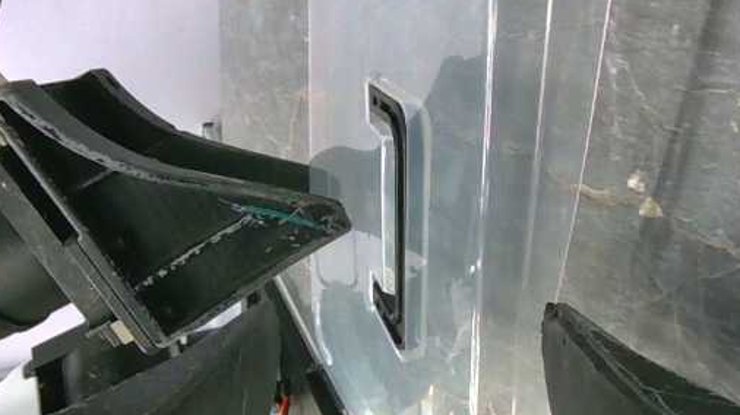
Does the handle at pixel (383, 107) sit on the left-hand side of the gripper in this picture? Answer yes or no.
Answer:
Yes.
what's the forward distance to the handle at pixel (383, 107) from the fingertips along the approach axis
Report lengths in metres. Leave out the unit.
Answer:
0.128
